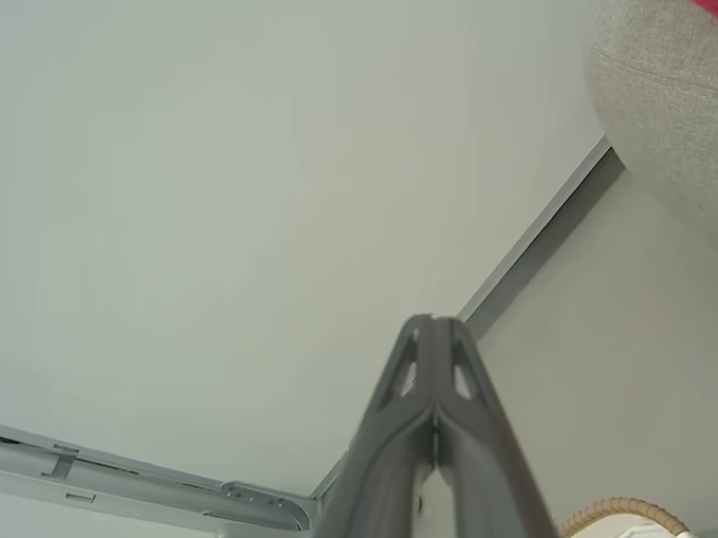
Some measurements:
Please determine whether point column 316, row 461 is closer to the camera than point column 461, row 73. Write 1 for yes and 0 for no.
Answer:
0
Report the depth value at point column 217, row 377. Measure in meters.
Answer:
Close to 0.808 metres.
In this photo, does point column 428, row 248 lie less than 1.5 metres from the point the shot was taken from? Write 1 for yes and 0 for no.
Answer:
1
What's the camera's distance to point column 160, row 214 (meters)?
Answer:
Estimated at 0.672 metres.
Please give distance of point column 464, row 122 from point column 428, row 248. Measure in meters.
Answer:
It comes to 0.182 metres.
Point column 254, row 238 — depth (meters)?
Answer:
0.700 metres.
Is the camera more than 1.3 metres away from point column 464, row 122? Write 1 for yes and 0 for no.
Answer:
0
